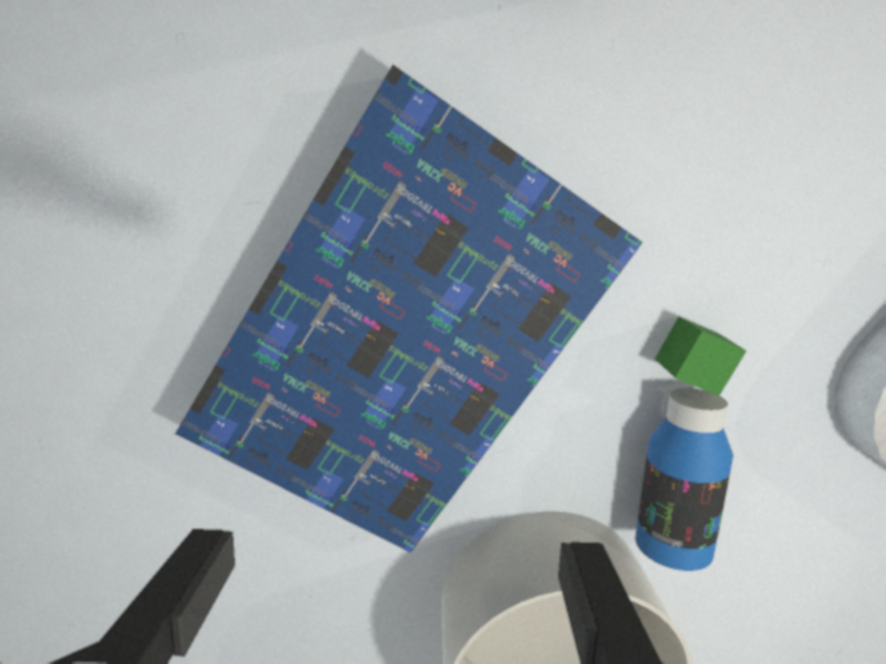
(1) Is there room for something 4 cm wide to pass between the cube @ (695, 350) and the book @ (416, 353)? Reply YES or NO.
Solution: YES
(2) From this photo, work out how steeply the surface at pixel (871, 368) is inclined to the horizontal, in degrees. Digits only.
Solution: 90
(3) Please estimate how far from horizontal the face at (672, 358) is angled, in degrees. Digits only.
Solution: 90
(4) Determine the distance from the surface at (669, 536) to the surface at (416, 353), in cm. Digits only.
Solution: 18
